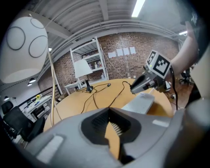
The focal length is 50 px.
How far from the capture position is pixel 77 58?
5.799ft

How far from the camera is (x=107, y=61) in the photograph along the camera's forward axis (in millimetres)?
1742

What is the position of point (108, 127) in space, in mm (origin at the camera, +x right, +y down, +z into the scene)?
(7, 160, 141)

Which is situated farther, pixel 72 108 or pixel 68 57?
pixel 68 57

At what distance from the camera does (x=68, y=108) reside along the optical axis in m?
0.29

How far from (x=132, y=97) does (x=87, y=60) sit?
173.8cm

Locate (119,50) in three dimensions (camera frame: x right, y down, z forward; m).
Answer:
(0.485, -1.203, 1.582)

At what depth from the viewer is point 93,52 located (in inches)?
65.46

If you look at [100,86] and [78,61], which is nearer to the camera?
[78,61]

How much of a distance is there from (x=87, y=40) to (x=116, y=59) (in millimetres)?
1411

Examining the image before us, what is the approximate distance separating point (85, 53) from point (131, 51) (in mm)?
1771

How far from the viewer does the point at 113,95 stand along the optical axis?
35.3cm

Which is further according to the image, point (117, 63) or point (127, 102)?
point (117, 63)

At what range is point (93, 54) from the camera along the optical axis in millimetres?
1685

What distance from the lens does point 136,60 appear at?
163.5 cm

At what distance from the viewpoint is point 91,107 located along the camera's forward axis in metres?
0.28

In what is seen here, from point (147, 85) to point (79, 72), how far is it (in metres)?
0.53
